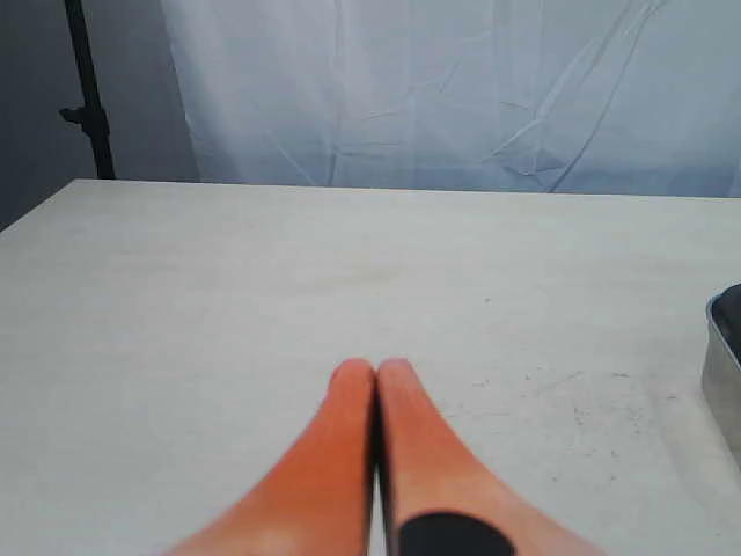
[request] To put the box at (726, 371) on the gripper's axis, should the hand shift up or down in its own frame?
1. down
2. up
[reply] 1
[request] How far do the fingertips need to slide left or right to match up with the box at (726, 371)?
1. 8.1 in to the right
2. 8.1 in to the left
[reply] 1
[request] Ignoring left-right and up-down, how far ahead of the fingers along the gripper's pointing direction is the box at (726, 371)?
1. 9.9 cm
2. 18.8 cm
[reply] 2
